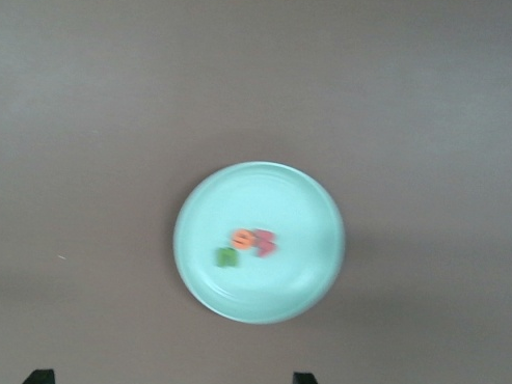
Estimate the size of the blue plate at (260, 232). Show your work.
Actual size: about 20.1 cm
Edge pixels: (173, 242), (343, 242)
Size in pixels = 343 - 173 = 170 px
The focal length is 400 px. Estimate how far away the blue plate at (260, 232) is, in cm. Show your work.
Distance = focal length * actual size / size in pixels = 400 * 20.1 / 170 = 47.3 cm
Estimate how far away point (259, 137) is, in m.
0.476
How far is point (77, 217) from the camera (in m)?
0.499
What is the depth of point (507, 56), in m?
0.453
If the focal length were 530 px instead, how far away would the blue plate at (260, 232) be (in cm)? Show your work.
Distance = focal length * actual size / size in pixels = 530 * 20.1 / 170 = 62.7 cm
